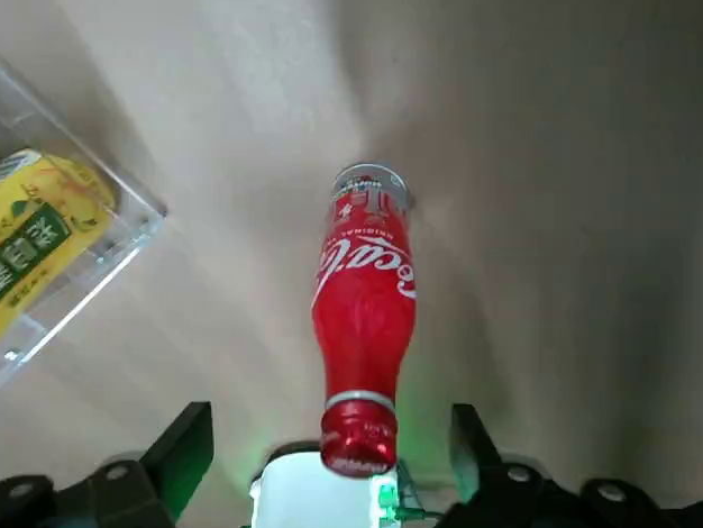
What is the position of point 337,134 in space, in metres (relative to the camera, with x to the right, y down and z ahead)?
(-0.009, -0.080, 0.270)

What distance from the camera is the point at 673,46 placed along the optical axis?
229 mm

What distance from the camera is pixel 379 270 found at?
19.8 centimetres

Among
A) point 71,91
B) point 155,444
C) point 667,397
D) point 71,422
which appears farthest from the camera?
point 71,422

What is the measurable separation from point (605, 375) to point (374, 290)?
12.55 inches

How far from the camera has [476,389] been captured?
418mm

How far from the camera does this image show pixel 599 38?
22.9cm

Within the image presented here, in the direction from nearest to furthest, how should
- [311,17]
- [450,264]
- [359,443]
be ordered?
[359,443]
[311,17]
[450,264]

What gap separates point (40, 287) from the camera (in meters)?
0.244

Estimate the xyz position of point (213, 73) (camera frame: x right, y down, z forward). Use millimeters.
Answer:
(-79, -109, 251)

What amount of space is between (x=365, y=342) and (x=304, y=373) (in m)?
0.256

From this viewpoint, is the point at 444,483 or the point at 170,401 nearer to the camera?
the point at 170,401

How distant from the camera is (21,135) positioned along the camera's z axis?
0.281 metres

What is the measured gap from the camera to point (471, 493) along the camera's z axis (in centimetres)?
10.8

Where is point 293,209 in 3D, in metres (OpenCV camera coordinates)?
(-0.040, -0.038, 0.305)

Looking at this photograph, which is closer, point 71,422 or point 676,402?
point 676,402

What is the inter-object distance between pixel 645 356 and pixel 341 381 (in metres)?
0.340

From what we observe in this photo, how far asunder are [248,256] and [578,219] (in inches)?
9.39

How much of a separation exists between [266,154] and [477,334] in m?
0.227

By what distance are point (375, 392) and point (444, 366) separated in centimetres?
25.6

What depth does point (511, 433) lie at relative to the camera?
464mm

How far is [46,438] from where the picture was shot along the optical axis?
1.710ft

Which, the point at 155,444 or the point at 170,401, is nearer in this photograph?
the point at 155,444
